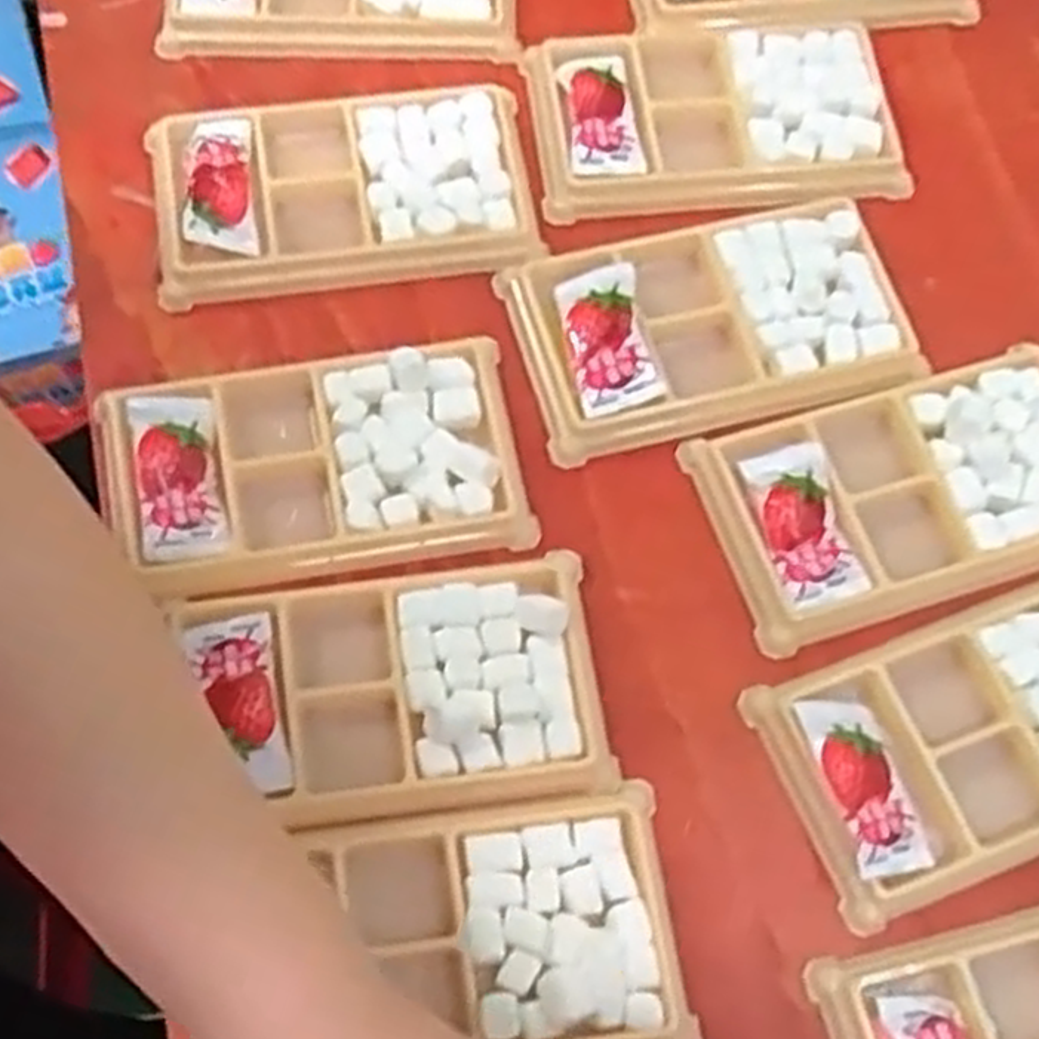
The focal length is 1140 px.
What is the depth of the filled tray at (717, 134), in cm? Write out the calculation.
Edge pixels: (532, 130), (886, 100)
True span ≈ 13.3 cm
Span in pixels = √((886 - 532)² + (130 - 100)²) = 355 px
Depth = focal length × true span / span in pixels = 1140 × 13.3 / 355 = 42.7 cm
